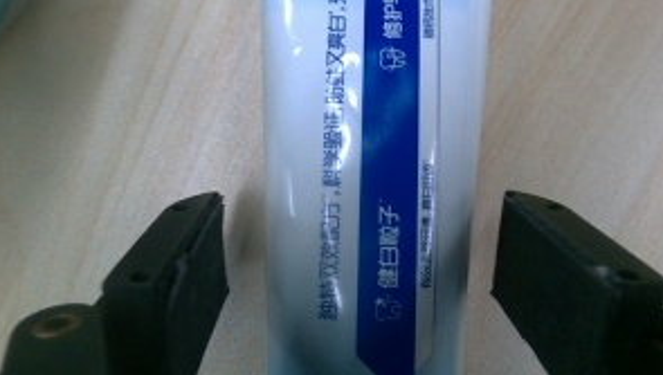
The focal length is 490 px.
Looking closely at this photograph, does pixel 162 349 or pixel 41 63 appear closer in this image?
pixel 162 349

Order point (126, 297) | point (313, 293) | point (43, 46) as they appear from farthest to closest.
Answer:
point (43, 46) → point (313, 293) → point (126, 297)

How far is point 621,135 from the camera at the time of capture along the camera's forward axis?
11.8 centimetres

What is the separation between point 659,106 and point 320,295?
0.305 feet

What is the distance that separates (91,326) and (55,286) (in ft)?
0.222

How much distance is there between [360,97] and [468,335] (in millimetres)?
66

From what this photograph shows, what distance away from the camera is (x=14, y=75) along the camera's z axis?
0.379 ft

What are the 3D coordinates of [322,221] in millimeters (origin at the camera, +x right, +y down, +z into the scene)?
(-2, 6, 91)

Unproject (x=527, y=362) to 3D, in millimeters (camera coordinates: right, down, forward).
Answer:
(48, 43, 120)

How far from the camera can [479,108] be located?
0.100 metres

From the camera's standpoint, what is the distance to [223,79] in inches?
4.60

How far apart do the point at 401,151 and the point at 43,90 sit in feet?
0.289

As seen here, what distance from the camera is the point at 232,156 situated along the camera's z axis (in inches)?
4.62

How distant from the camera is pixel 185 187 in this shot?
11.7 centimetres

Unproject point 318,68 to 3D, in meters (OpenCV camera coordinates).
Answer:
(-0.003, -0.023, 0.094)

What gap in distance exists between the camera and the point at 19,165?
4.57 inches

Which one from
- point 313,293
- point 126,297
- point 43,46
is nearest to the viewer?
point 126,297

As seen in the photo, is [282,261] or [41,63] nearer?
[282,261]

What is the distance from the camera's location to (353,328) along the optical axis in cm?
8.9

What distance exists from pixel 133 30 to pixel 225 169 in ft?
0.132

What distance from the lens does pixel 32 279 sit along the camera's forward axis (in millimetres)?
117
